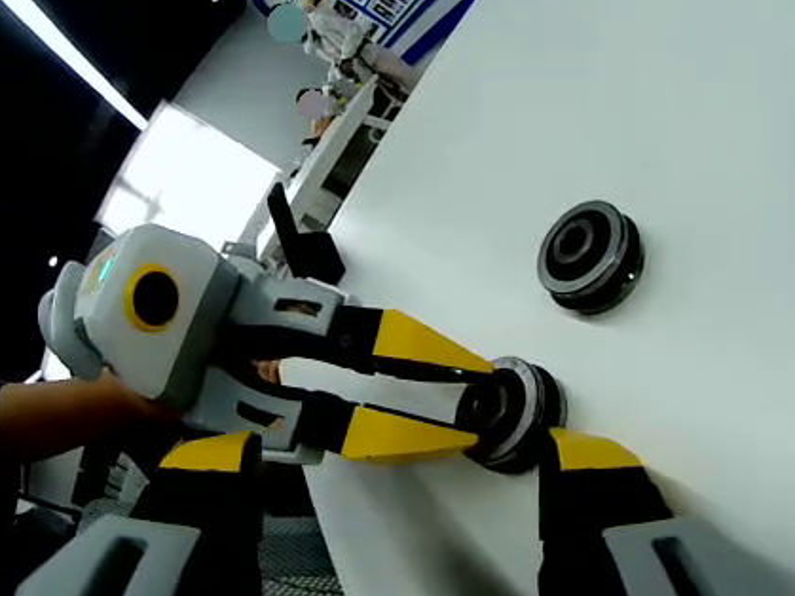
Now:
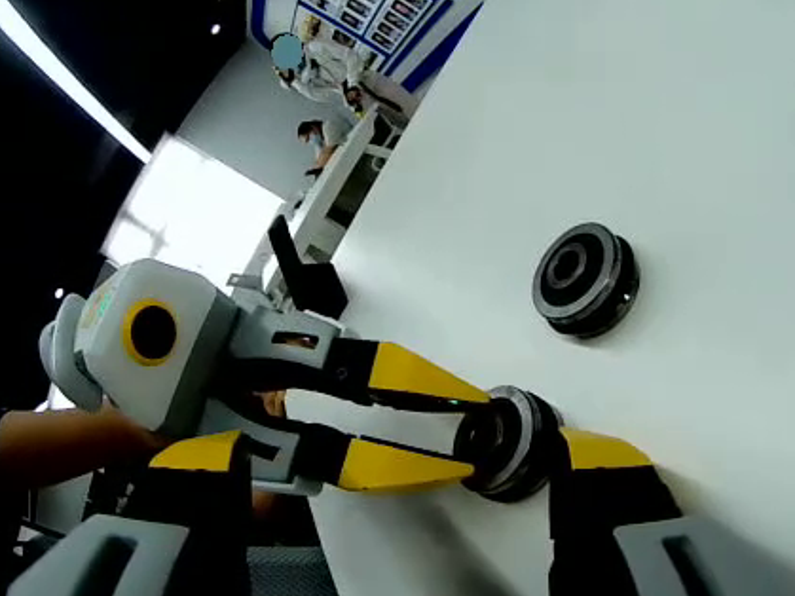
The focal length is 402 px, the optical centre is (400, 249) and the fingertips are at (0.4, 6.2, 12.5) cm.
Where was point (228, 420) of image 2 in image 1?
[228, 388]
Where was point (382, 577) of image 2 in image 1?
[378, 553]
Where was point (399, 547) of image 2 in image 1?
[394, 521]
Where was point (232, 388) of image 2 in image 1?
[233, 356]
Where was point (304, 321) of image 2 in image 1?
[307, 289]
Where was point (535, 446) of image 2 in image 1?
[538, 418]
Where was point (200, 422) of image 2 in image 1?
[200, 391]
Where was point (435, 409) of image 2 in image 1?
[438, 378]
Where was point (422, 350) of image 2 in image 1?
[426, 318]
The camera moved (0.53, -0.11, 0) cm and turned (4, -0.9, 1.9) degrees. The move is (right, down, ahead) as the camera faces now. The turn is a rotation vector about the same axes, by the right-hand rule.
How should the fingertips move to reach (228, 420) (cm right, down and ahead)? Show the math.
Same point in image 1: (228, 388)
Lens distortion: too large to triangulate
Estimated depth ≈ 14.8 cm
Right of the camera ≈ -7.3 cm
Down from the camera ≈ 7.2 cm
From the fingertips = (right, down, depth) − fingertips = (-7.3, 7.2, 14.8) − (0.4, 6.2, 12.5) = (-7.7, 1.0, 2.3) cm
Between the fingers? no
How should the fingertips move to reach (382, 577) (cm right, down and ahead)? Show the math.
Same point in image 1: (378, 553)
Lens distortion: too large to triangulate
Estimated depth ≈ 14.7 cm
Right of the camera ≈ -0.9 cm
Down from the camera ≈ 16.0 cm
From the fingertips = (right, down, depth) − fingertips = (-0.9, 16.0, 14.7) − (0.4, 6.2, 12.5) = (-1.3, 9.8, 2.2) cm
Between the fingers? no
